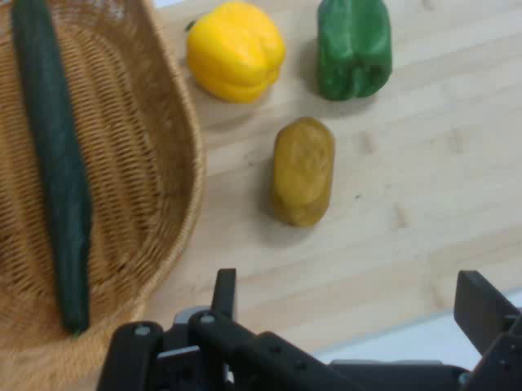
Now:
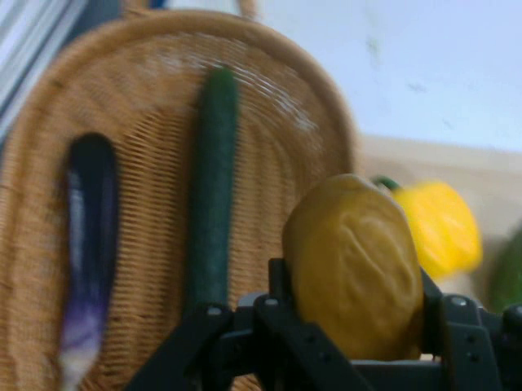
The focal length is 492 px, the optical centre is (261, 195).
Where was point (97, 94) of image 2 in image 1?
out of view
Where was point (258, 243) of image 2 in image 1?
[110, 127]
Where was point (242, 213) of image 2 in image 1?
[87, 107]
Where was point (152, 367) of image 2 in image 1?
on the gripper
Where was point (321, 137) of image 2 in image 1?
[129, 13]
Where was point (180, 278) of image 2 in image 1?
[51, 182]
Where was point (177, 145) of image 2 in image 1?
[11, 76]
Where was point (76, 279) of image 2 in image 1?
out of view
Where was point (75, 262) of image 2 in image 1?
out of view
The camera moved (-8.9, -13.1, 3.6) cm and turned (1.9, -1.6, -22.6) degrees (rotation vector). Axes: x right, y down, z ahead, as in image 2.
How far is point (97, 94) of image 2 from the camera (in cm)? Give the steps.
Match in image 1: out of view, so can't triangulate
Depth ≈ 40.9 cm
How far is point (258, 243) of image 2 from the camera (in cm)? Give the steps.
Match in image 1: (110, 127)
Lens distortion: small
Without the rotation = (110, 127) rotated by (-1.9, 1.6, 22.6) degrees = (159, 94)
Shift in y = 94 - 243 = -149 px
Pixels from centre = 94 - 195 = -101 px
Depth = (focal length × move down - pixels from centre × move ahead) / shift = (492 × (-13.1) - (-101) × 3.6) / (-149) = (-6445.2 - (-363.6)) / (-149) = -6081.6 / (-149) = 40.8 cm
